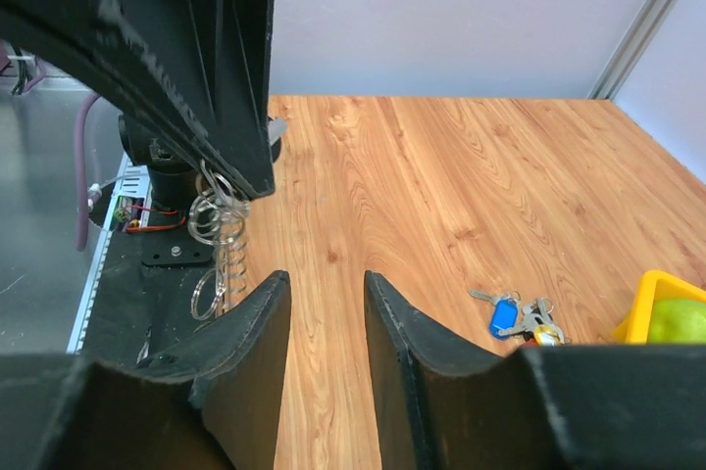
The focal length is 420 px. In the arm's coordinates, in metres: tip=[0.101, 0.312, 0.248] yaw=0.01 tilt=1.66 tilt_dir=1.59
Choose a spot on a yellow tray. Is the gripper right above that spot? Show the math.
Yellow tray: at (663, 286)
Going straight down, the gripper lands: below the image
Offset right in the image ≈ 0.348 m
Offset up in the image ≈ 0.157 m
Image right, in the arm's axes = (cos(yaw), sin(yaw)) = (cos(0.01), sin(0.01)) = (1.000, 0.010)
Image up, in the arm's axes = (-sin(yaw), cos(yaw)) = (-0.010, 1.000)
Move = offset right × image right + offset up × image up = 0.348 × (1.000, 0.010) + 0.157 × (-0.010, 1.000) = (0.346, 0.160) m
Target = tip + move = (0.101, 0.312) + (0.346, 0.160) = (0.447, 0.472) m
Length of the move = √(0.346² + 0.160²) = 0.381 m
Lined up (within 0.02 m)? 0.381 ≥ 0.02, so no
